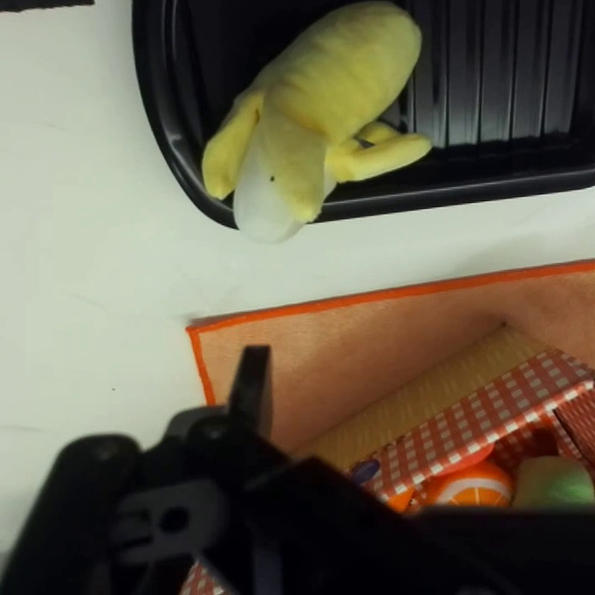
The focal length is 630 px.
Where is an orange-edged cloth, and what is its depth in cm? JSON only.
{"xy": [362, 356], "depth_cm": 39.6}
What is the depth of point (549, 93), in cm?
32.7
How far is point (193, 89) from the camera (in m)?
0.300
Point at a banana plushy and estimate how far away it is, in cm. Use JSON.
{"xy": [337, 78], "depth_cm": 26.3}
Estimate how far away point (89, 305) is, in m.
0.367
